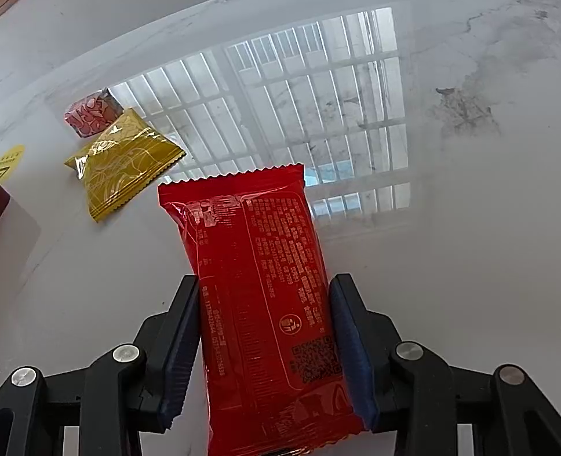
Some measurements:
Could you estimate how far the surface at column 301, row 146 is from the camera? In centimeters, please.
About 18.7 cm from the camera.

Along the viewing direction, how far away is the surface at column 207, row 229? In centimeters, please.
Somewhere near 11.1 cm.

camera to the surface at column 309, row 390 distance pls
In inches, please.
Roughly 3.7 in.

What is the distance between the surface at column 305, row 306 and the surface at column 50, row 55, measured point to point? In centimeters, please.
Roughly 142.7 cm.

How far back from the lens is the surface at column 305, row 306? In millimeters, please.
The depth is 103 mm.

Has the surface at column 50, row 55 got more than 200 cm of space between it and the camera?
no

